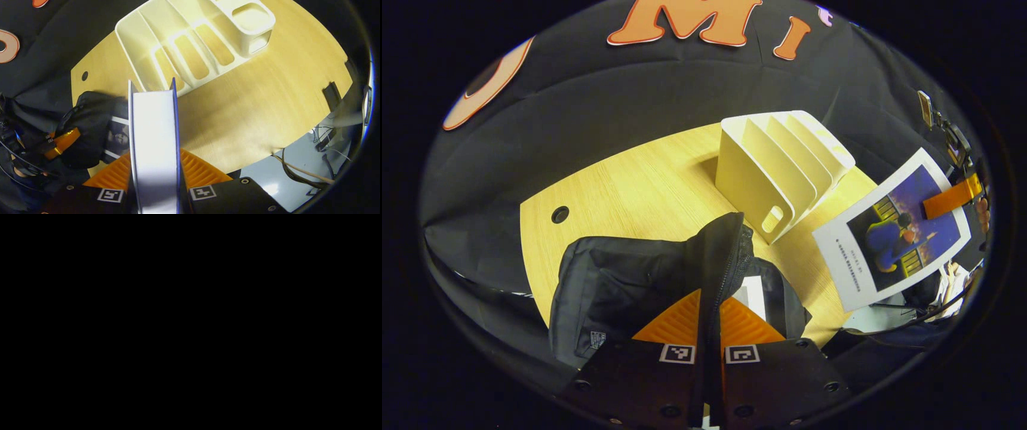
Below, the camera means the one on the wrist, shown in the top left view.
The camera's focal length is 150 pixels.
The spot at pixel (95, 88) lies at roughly 56.2 cm from the camera.
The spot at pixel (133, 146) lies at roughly 9.8 cm from the camera.
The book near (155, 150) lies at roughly 10.1 cm from the camera.
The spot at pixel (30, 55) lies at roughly 32.8 cm from the camera.
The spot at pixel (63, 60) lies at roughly 53.0 cm from the camera.
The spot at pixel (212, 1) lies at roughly 24.7 cm from the camera.
